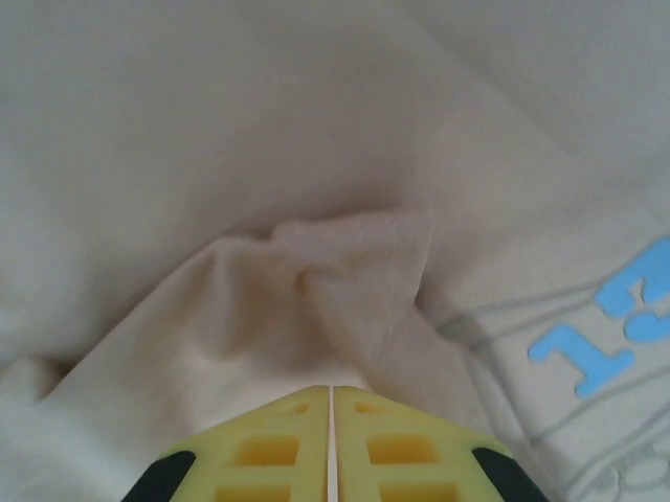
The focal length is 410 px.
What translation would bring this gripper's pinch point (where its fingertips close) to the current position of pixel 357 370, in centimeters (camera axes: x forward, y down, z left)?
(0.5, -0.7, -0.6)

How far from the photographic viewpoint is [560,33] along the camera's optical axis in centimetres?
7.8

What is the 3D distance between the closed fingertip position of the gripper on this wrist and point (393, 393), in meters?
0.015

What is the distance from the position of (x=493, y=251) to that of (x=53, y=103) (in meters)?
0.097

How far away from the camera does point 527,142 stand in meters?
0.086

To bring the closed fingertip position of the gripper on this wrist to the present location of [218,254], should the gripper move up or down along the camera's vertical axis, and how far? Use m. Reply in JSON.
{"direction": "up", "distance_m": 0.035}

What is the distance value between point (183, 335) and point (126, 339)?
13mm

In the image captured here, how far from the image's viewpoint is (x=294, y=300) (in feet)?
0.308

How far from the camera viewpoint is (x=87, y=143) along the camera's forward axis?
0.264 ft

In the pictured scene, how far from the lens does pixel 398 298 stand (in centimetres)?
9.3

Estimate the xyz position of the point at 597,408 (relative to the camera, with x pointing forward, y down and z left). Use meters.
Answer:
(0.118, 0.045, -0.078)

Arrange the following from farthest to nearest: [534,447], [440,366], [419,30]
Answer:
[534,447] → [440,366] → [419,30]

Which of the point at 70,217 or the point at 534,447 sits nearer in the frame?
the point at 70,217

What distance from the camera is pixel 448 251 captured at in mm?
95

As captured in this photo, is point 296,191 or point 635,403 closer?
point 296,191

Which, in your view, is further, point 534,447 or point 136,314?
point 534,447

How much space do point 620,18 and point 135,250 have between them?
0.356 feet

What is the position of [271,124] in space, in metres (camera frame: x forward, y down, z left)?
(0.082, -0.025, 0.011)

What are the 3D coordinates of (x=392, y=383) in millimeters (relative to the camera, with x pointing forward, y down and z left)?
(96, 31, -15)

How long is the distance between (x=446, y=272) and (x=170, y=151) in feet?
0.218

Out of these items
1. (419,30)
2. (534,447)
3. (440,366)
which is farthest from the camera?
(534,447)

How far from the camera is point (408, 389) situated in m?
0.096

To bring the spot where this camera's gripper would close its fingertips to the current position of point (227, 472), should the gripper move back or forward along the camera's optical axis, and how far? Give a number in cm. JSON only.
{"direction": "back", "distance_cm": 3.5}

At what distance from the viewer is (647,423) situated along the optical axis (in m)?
0.121

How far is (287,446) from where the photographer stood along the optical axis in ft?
0.230

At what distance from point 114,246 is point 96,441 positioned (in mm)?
52
